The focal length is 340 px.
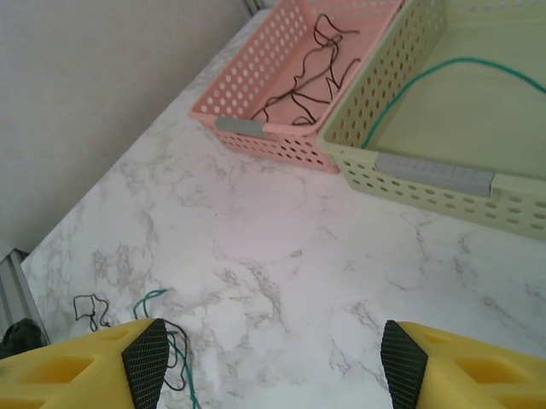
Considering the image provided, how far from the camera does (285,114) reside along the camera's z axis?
479 mm

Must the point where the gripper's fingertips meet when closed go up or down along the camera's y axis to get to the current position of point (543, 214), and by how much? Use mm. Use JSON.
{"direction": "up", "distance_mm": 31}

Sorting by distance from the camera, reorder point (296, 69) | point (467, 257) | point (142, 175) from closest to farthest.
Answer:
point (467, 257) < point (296, 69) < point (142, 175)

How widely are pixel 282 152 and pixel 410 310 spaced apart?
0.718 ft

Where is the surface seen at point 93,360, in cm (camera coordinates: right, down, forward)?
(-3.7, 3.2, 6.9)

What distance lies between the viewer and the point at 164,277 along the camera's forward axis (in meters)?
0.413

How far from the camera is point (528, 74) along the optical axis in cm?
33.5

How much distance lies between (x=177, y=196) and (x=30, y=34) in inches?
14.48

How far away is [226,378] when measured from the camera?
0.305m

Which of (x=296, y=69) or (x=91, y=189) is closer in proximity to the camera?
(x=296, y=69)

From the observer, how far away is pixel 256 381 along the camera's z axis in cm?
29.2

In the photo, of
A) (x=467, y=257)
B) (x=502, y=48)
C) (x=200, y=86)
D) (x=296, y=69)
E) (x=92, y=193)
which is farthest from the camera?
(x=200, y=86)

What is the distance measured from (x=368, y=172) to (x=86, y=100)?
570 millimetres

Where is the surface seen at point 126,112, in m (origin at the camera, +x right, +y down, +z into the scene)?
(-0.299, -0.194, 0.683)

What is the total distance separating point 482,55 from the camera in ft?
1.229

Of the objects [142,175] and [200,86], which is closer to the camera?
[142,175]

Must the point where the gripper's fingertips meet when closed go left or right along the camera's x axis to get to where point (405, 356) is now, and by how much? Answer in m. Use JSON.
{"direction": "right", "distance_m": 0.031}

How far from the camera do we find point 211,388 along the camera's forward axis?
30.6 cm

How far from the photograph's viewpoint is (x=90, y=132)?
0.649 meters

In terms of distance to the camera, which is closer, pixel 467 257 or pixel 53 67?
pixel 467 257

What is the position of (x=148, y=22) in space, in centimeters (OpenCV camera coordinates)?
(-24.6, -36.3, 65.5)

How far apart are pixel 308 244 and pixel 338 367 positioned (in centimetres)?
12.0

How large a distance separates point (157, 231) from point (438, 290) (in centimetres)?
35.8

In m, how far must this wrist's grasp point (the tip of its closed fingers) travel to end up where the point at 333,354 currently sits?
0.207

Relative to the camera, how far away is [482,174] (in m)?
0.214

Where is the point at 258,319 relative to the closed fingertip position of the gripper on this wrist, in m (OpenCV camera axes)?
(-0.015, 0.073, 0.231)
